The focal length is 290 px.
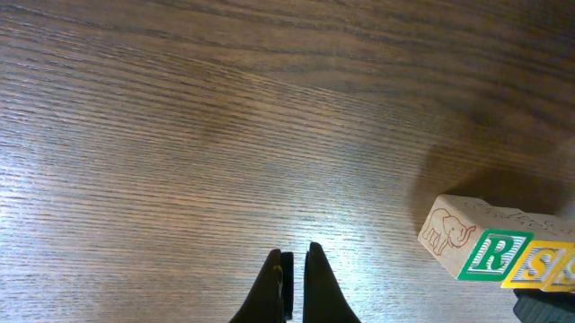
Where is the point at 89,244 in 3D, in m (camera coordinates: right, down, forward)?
(-0.084, 0.035, 0.123)

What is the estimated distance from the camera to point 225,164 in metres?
0.121

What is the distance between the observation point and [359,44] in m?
0.112

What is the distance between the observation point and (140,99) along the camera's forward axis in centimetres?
10.5

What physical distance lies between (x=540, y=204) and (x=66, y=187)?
24.3 cm

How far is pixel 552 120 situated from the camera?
147 mm

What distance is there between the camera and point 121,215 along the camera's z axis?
0.121 m

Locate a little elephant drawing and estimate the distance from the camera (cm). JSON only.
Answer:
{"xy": [446, 231], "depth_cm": 14.2}

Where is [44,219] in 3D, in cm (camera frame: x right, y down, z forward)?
(-9.7, 2.3, 11.5)

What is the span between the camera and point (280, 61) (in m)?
0.109

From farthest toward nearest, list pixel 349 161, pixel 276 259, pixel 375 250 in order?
pixel 375 250 > pixel 349 161 > pixel 276 259

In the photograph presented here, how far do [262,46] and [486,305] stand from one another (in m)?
0.229

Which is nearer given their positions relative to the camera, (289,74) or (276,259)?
(276,259)

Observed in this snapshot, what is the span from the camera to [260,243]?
0.463ft

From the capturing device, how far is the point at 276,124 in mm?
119

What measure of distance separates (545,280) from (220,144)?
177 mm

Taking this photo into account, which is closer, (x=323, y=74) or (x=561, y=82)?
(x=323, y=74)

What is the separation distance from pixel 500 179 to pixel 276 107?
131mm
